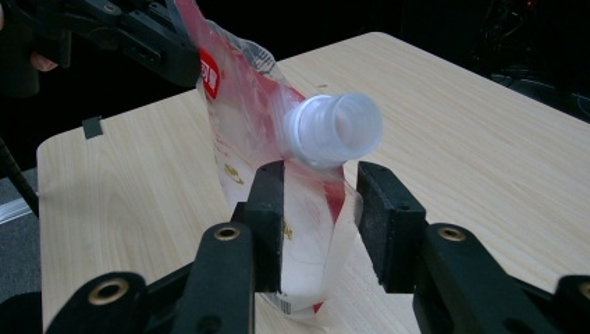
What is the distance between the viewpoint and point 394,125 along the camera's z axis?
38.5 centimetres

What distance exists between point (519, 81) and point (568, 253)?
165.2 cm

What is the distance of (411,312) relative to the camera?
0.751 ft

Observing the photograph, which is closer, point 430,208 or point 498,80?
point 430,208

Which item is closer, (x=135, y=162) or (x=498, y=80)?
(x=135, y=162)

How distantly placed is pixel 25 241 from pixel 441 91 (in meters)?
1.270

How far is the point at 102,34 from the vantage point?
5.96 inches

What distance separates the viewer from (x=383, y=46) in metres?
0.542

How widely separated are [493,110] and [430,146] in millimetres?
125

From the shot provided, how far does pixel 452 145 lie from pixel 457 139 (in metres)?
0.013

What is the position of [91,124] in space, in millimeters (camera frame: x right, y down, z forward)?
(-276, -57, 407)

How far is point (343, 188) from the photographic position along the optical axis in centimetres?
9.4

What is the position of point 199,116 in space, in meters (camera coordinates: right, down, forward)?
(-0.130, -0.070, 0.416)

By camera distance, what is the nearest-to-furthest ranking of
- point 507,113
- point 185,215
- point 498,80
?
point 185,215
point 507,113
point 498,80

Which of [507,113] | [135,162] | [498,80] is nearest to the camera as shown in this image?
[135,162]

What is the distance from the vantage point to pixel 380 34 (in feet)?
1.904

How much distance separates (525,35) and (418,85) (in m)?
1.601

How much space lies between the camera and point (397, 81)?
459mm

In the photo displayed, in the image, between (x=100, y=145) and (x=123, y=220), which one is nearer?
(x=123, y=220)

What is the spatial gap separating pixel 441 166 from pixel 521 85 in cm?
158.1

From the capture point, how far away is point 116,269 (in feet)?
0.860

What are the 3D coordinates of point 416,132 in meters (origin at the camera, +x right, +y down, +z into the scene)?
(0.152, -0.042, 0.375)

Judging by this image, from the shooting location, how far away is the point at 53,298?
0.806 feet
